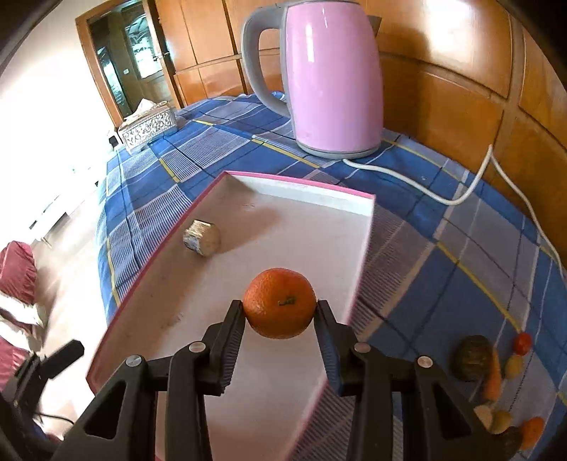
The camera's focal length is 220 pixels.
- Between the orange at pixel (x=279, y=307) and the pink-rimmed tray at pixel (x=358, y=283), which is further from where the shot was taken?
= pink-rimmed tray
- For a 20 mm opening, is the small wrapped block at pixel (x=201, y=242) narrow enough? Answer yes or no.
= no
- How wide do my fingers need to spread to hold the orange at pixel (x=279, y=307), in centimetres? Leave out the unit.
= 3.8
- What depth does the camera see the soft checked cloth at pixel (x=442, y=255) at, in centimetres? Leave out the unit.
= 17.9
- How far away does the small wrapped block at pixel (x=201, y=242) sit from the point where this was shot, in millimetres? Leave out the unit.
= 196
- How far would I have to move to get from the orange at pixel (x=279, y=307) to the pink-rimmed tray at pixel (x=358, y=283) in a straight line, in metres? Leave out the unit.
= 0.072
